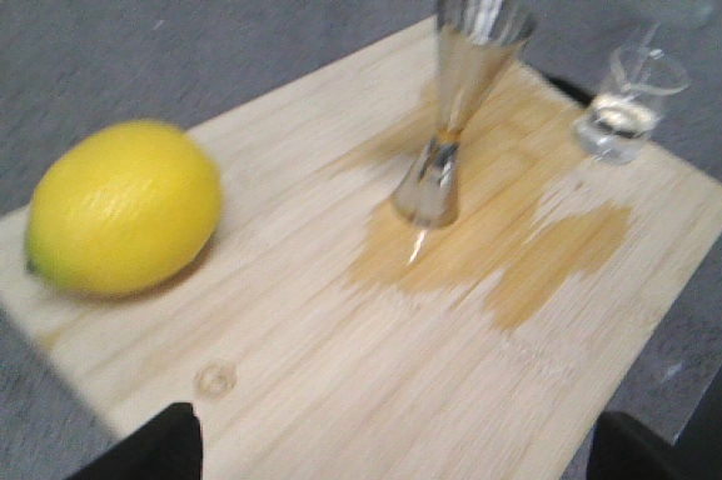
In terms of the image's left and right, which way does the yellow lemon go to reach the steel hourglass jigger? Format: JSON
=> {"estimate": "right"}
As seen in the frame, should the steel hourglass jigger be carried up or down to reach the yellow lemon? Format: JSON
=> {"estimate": "down"}
